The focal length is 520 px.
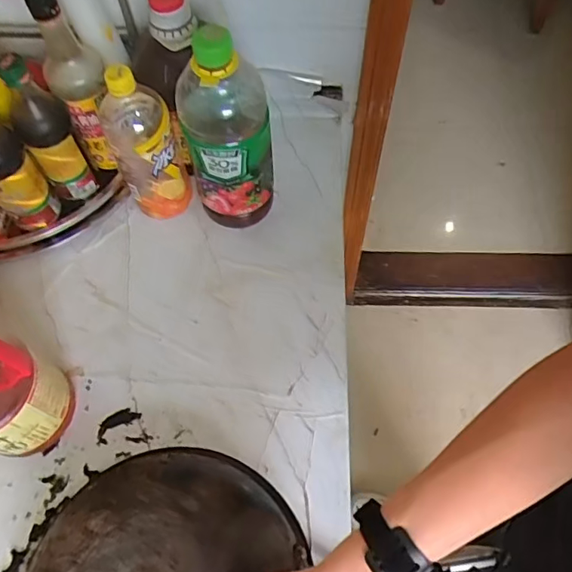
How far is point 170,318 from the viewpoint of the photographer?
683 millimetres

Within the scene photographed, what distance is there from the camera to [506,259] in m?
1.51

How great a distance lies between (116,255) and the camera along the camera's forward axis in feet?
2.41

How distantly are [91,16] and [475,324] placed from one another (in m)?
1.24

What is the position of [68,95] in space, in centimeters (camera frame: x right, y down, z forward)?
(-26.3, -23.0, 63.0)

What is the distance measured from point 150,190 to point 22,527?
0.42 m

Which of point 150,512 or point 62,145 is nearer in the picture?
point 150,512

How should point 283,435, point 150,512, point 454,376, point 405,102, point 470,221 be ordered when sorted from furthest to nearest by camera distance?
point 470,221
point 405,102
point 454,376
point 283,435
point 150,512

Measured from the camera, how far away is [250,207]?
67.7 cm

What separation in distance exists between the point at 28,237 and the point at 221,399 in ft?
1.15

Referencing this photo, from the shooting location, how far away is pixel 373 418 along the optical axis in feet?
4.42

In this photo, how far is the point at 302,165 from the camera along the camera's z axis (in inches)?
31.72

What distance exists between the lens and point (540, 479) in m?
0.35

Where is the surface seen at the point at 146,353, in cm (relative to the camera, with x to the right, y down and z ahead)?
(-17.9, 8.6, 66.6)

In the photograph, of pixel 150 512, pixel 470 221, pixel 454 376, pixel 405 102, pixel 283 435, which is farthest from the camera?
pixel 470 221

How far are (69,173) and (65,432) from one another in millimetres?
323

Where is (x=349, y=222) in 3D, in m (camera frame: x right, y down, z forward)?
(0.133, -0.132, 1.090)

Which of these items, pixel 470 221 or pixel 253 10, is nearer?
pixel 253 10

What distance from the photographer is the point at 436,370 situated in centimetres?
144.4

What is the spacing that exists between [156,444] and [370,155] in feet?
2.02

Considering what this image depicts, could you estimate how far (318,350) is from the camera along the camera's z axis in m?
0.67

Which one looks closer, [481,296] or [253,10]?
[253,10]

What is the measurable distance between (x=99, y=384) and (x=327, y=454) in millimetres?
294
